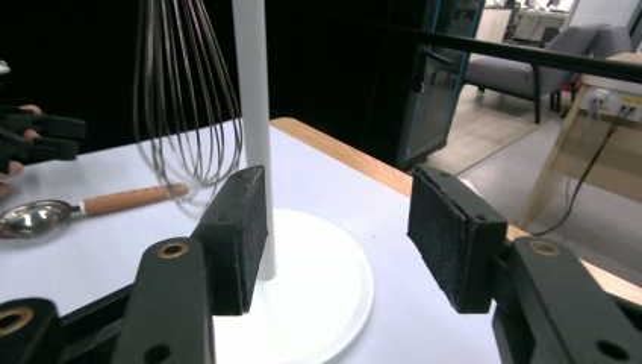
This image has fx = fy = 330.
(1) What's the depth to pixel [482, 149]? In mm, please. Answer in a sentence.
Solution: Pixel [482, 149] appears at a camera distance of 2263 mm.
(2) Which is more close to camera, pixel [420, 55] or pixel [53, 175]? Answer in a sentence.
Solution: Of pixel [420, 55] and pixel [53, 175], the shallower in depth is pixel [53, 175].
(3) Ranking pixel [529, 119] and pixel [391, 346] by distance from the camera, which comes out farther? Answer in a sentence.
Solution: Between pixel [529, 119] and pixel [391, 346], the one lying at greater depth is pixel [529, 119].
(4) How much farther into the scene does pixel [405, 228] lie than pixel [459, 349]? In mm, please. Answer in a sentence.
Solution: How much farther pixel [405, 228] is than pixel [459, 349] from the camera: 133 mm.
(5) I'd like to know the distance between pixel [529, 119] and pixel [459, 349]. In mm, please. Answer in a sentence.
Solution: Going straight from pixel [529, 119] to pixel [459, 349] covers 3181 mm.
